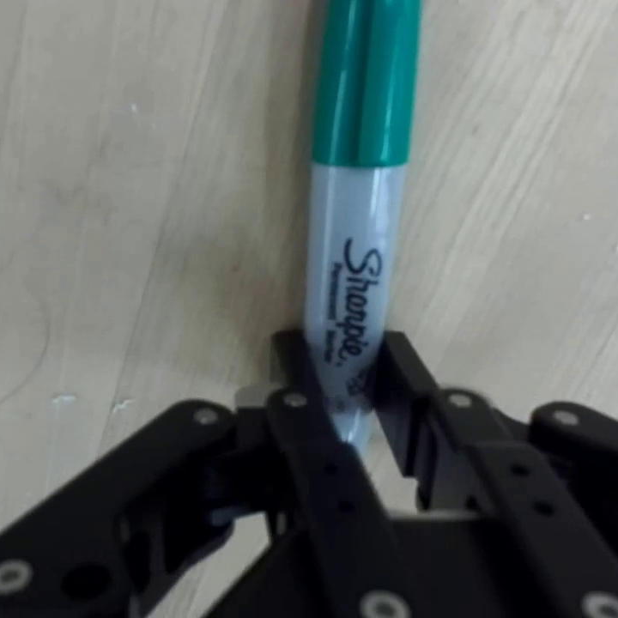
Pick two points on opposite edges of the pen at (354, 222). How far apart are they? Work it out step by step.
Physical span: about 2.0 cm
Endpoints: (310, 218), (398, 226)
Span in the image = sqrt((398 - 310)^2 + (226 - 218)^2) = 88 px
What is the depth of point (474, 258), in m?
0.164
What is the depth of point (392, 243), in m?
0.148
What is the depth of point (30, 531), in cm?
9.0
